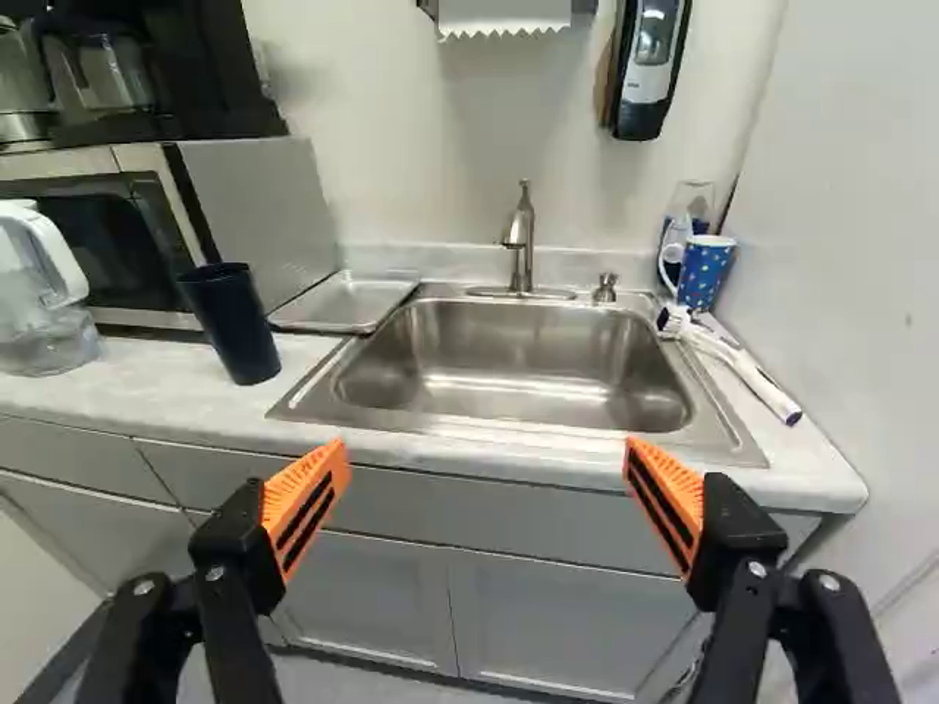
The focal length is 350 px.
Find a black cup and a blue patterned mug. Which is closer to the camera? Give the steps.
Black cup: pixel (220, 292), depth ≈ 45.4 cm
Blue patterned mug: pixel (709, 253), depth ≈ 66.8 cm
Compare the depths: 45.4 < 66.8
Closer to the camera: black cup
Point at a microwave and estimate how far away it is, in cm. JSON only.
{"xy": [144, 211], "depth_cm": 51.7}
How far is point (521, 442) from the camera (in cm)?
43.2
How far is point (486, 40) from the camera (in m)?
0.685
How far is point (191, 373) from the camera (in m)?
0.570
